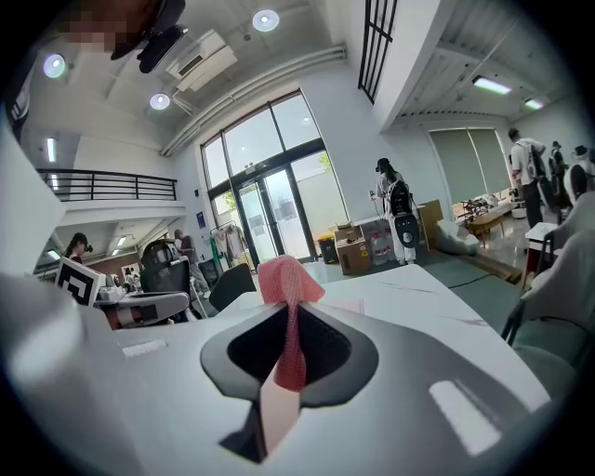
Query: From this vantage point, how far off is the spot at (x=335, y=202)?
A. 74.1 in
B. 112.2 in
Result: B.
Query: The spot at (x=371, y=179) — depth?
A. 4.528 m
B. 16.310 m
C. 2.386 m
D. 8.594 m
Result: C.
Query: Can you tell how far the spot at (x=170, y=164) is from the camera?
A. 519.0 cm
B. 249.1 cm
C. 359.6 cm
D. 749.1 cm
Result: C.
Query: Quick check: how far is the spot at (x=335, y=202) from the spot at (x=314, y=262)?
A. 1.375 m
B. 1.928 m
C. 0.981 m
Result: A.
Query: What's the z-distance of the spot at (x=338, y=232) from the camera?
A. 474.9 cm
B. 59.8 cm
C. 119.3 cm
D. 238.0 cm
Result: D.
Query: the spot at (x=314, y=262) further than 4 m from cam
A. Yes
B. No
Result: B.
